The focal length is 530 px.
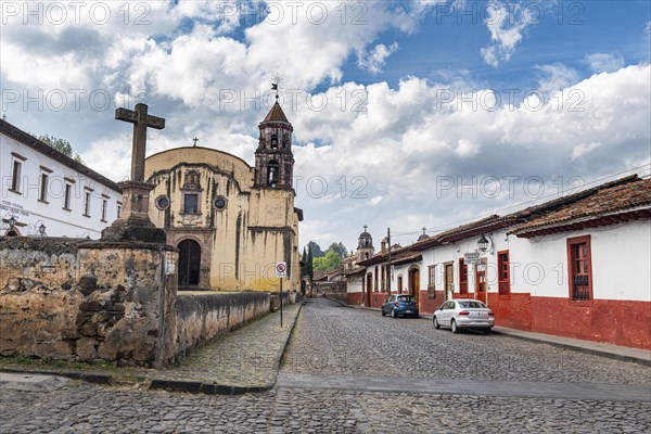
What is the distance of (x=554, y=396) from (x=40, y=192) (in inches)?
985

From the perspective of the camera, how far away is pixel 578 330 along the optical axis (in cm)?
1492

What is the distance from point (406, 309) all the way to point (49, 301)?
21459 millimetres

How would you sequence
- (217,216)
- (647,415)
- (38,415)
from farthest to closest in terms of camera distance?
(217,216), (647,415), (38,415)

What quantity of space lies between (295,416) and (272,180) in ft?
112

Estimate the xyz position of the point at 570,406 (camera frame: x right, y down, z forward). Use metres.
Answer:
(3.05, 2.36, 6.61)

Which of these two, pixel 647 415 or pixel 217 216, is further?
pixel 217 216

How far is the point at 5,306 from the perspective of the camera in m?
7.62

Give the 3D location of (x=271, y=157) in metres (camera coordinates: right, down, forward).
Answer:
(-3.90, -4.30, 38.59)

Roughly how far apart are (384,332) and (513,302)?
5.10 meters

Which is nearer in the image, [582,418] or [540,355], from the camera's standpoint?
[582,418]

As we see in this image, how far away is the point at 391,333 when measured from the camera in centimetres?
1717

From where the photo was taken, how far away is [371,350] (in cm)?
1209

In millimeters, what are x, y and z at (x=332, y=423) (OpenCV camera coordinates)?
(73, 2149, 5520)

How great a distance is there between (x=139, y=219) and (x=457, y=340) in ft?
34.5

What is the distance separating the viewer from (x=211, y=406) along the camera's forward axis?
614 centimetres

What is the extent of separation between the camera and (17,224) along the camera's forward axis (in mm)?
23125

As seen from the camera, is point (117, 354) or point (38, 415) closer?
point (38, 415)

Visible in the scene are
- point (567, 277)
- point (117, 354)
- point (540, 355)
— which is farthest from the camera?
point (567, 277)

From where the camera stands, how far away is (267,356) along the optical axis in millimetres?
9852

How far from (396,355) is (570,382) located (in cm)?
377

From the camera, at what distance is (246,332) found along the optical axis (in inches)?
582

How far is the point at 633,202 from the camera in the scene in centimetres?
1252
